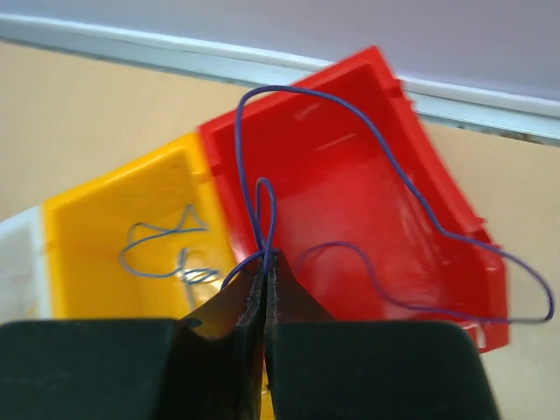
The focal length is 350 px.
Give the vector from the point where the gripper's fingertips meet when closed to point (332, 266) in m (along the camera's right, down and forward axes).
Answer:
(0.042, 0.020, 0.101)

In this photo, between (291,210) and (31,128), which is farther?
(31,128)

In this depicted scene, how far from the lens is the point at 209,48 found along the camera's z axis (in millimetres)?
339

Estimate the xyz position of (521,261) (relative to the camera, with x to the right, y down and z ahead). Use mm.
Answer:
(156, 32, 223)

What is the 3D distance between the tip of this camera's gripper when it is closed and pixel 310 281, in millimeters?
110

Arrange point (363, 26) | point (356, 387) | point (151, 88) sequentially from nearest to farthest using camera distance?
point (356, 387) < point (363, 26) < point (151, 88)

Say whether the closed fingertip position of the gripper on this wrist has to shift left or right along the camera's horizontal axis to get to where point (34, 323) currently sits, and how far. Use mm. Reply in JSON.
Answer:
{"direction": "left", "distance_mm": 19}

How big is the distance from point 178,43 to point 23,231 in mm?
230

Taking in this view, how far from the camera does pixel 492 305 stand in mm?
168

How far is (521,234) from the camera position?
0.23 metres

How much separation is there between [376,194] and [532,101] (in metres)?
0.13

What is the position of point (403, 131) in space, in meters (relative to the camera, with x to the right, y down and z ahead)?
(0.067, -0.045, 0.190)

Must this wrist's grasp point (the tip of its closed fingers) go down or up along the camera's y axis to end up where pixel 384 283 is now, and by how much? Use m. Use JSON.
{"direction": "down", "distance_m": 0.030}

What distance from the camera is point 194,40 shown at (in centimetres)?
34.6

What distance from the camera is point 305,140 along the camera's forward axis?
0.25 m

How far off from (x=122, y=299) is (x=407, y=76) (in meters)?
0.28

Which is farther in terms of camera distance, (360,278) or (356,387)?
(360,278)

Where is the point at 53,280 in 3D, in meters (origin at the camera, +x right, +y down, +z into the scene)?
(-0.142, 0.043, 0.214)

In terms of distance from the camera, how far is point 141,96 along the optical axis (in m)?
0.34

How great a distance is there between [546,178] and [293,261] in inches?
7.21

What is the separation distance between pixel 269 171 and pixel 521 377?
213mm

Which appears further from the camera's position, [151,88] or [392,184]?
[151,88]

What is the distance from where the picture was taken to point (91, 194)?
0.755 ft

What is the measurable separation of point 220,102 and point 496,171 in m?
0.23

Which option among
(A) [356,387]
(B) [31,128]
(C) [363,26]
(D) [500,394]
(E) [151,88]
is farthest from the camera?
(B) [31,128]

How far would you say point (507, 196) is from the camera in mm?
235

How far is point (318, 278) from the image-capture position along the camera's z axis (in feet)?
0.82
